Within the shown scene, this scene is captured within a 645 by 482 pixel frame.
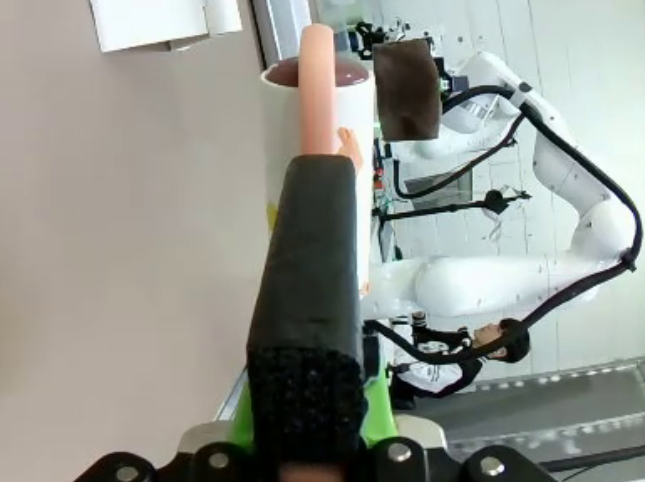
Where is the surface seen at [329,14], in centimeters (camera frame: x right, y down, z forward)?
(3.7, -88.8, 227.7)

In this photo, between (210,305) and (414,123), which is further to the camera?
(414,123)

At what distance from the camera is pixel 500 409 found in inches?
166.01

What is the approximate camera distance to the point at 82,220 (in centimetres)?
37.1

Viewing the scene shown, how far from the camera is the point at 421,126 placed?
38.09 inches

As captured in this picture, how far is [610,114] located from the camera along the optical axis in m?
3.564

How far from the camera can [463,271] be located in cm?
108.7

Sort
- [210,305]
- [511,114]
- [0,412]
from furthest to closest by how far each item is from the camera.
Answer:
[511,114] → [210,305] → [0,412]

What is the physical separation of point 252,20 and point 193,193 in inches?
13.89

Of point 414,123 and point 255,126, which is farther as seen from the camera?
point 414,123

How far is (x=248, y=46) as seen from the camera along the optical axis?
0.766m

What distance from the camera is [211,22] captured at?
17.07 inches

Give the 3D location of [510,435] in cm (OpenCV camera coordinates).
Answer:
(128.8, 133.6, 388.8)

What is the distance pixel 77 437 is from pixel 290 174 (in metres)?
0.270

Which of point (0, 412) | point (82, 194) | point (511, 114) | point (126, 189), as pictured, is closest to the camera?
point (0, 412)

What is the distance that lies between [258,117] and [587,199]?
690mm

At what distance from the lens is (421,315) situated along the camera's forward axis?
1145 mm

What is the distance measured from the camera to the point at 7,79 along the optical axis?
0.990ft

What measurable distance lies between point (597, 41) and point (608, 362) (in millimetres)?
2273

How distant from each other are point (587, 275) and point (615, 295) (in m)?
3.323

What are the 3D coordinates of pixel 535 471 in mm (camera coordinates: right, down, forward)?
(37, 40, 96)

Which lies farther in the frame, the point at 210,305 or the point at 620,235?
the point at 620,235

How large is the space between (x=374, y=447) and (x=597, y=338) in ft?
14.795
